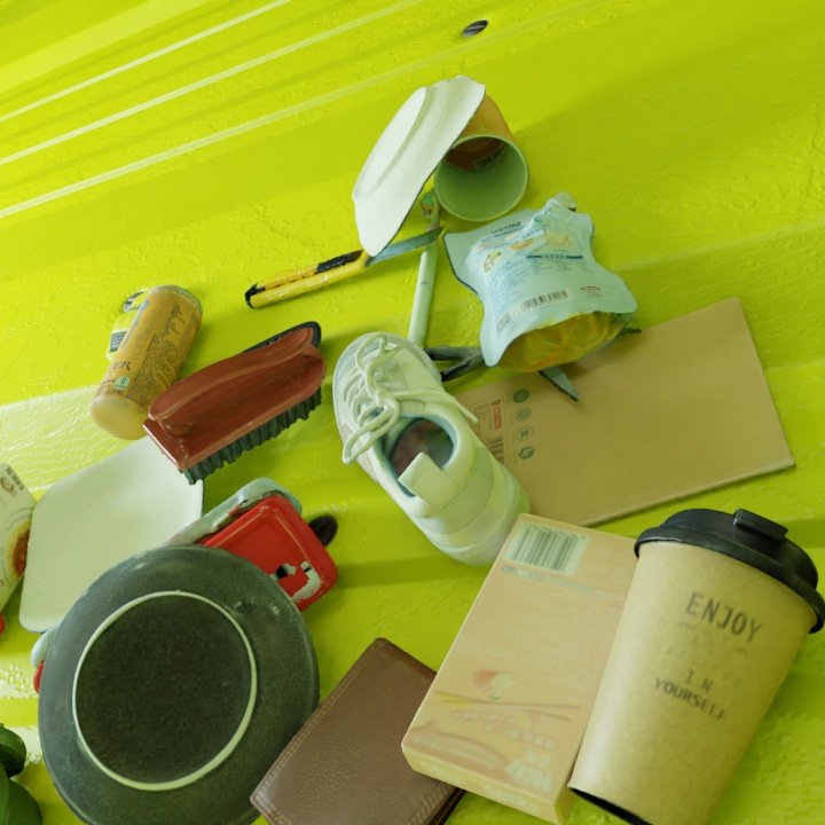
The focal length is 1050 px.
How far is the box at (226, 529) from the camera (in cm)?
70.6
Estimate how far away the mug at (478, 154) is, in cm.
90.6
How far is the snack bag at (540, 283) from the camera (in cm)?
75.7
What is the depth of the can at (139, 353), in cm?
94.2
